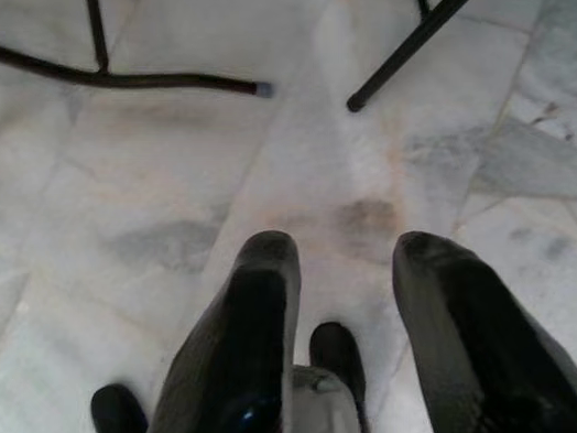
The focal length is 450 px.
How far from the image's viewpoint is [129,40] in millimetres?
822

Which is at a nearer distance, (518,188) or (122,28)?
(518,188)

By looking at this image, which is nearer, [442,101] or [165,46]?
[442,101]

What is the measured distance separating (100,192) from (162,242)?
0.476 ft

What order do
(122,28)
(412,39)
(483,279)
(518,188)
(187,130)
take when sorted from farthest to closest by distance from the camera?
(122,28)
(187,130)
(518,188)
(412,39)
(483,279)

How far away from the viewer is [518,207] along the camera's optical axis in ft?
2.064

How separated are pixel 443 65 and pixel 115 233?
1.912 feet

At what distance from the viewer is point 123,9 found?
84.5 cm

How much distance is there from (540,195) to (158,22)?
2.329 ft

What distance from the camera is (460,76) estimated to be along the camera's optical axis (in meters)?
0.672

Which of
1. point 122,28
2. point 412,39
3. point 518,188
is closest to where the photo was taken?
point 412,39

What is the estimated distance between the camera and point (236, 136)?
720 millimetres

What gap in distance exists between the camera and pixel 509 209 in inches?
24.83

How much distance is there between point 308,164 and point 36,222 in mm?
470

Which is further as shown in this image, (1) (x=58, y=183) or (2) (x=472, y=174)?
(1) (x=58, y=183)

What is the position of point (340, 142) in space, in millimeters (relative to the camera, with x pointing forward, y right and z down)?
(685, 81, -113)

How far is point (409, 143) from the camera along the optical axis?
2.188 ft

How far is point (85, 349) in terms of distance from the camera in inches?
27.62

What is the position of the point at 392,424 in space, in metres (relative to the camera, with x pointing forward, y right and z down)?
(0.602, 0.143, 0.287)

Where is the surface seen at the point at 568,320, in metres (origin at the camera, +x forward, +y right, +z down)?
(0.597, 0.389, 0.144)

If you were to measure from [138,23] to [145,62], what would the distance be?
9.1 cm

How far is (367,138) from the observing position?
0.679 metres

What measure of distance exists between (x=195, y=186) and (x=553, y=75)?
574mm
